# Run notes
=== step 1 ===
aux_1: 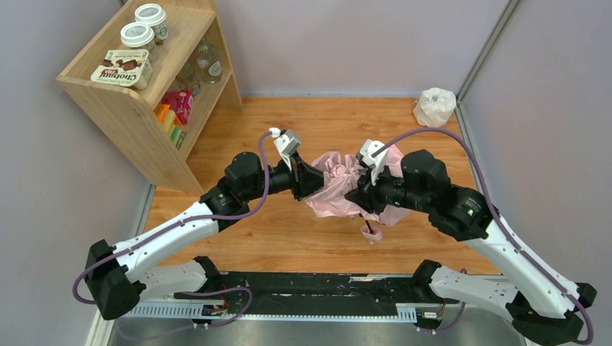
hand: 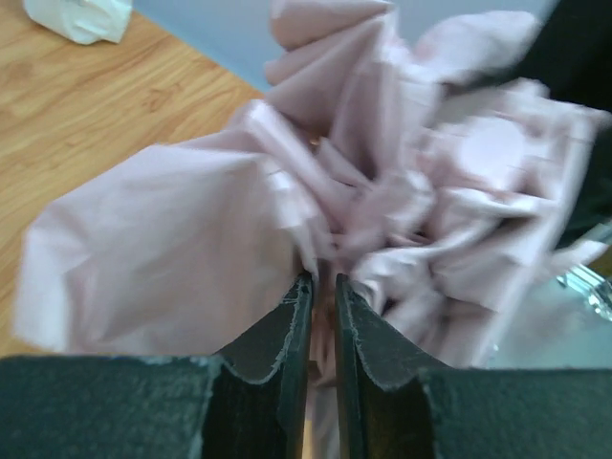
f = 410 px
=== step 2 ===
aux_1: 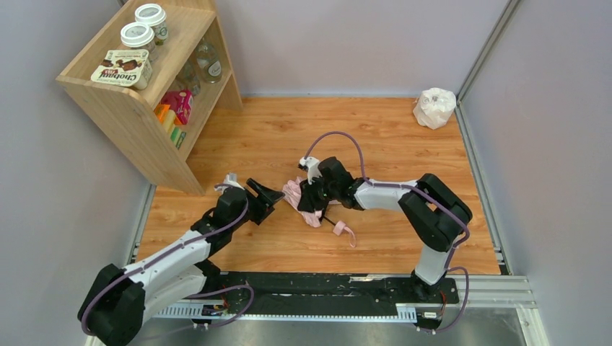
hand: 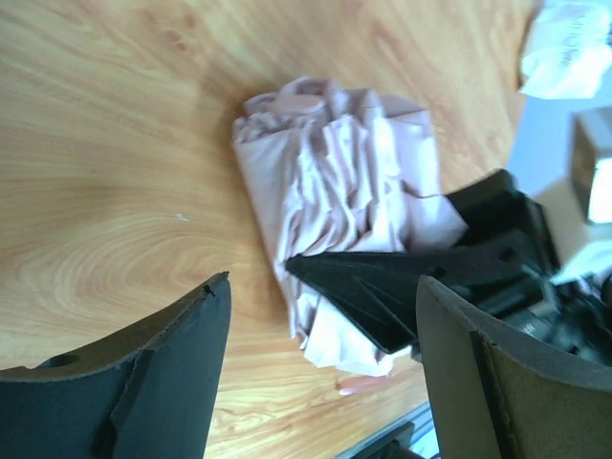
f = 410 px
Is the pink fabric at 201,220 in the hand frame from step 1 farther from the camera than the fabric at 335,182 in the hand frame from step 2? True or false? false
